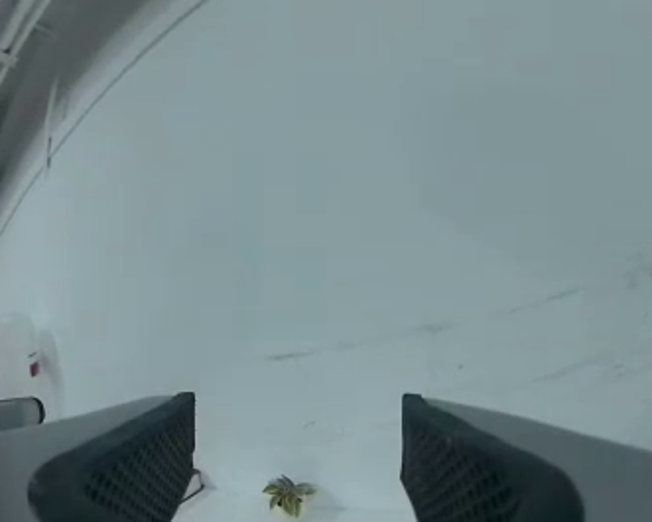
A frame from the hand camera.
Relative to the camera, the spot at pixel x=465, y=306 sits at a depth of 0.43 meters.
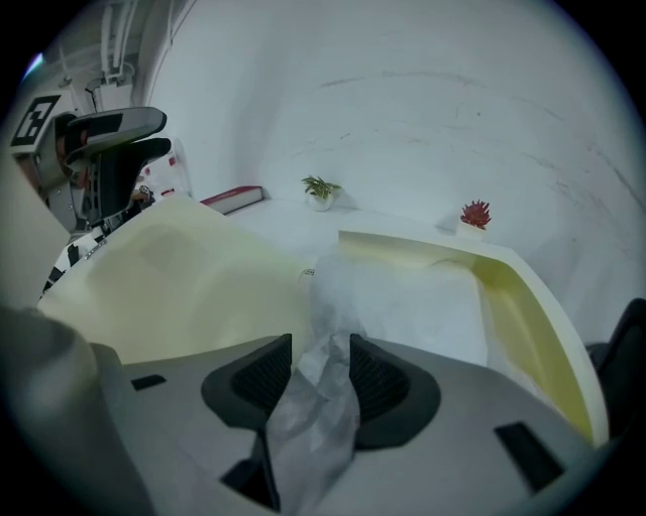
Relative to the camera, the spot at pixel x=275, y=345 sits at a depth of 0.09 meters.
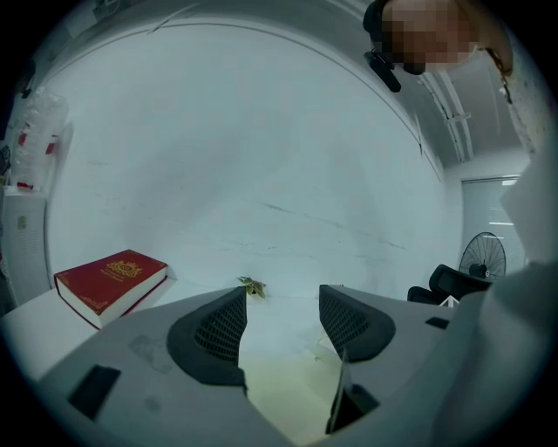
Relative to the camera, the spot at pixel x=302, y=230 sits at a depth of 0.45 meters.
